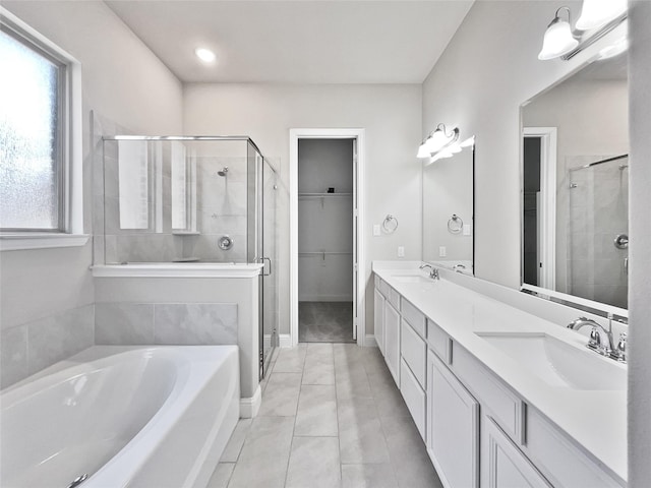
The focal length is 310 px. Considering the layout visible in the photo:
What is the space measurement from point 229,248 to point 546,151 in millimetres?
1978

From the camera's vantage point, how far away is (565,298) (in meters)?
1.38

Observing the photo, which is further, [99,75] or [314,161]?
[314,161]

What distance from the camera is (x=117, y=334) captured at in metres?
2.04

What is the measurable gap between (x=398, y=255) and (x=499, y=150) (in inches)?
63.5

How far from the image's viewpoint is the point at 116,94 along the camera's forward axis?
88.5 inches

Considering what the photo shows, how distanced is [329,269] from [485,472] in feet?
14.9

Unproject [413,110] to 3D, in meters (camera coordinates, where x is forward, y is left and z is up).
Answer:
(3.32, -0.94, 1.43)

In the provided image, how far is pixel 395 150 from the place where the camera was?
3.33m

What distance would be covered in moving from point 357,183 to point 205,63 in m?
1.86

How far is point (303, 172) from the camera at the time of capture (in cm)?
534

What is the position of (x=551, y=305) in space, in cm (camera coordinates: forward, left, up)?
(144, -105, -28)

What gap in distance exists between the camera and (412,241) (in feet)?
11.0

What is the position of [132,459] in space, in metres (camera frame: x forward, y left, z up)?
(0.98, 0.61, -0.68)

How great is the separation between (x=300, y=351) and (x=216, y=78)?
2.93m

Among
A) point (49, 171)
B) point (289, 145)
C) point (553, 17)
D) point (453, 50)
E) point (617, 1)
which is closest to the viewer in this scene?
point (617, 1)

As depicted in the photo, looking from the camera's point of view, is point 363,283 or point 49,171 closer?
point 49,171

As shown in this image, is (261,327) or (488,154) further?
(261,327)

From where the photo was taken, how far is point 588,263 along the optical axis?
4.17ft

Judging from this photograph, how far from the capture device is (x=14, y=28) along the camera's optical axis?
1506 mm

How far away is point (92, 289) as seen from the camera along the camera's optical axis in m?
2.02

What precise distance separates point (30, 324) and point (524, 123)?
277cm

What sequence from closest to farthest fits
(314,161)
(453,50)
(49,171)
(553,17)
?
(553,17), (49,171), (453,50), (314,161)
